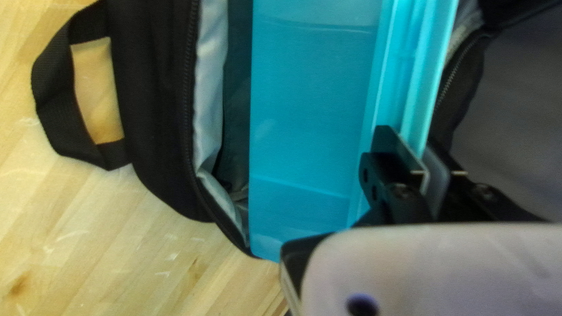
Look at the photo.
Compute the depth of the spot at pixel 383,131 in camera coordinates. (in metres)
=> ~0.163 m
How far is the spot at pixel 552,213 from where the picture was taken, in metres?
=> ~0.627 m
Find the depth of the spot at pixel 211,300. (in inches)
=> ~18.5 in
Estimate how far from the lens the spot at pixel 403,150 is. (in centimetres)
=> ~14.6 cm
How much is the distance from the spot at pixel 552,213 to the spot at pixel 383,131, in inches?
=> ~24.9 in
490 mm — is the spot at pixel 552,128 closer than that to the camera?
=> nope
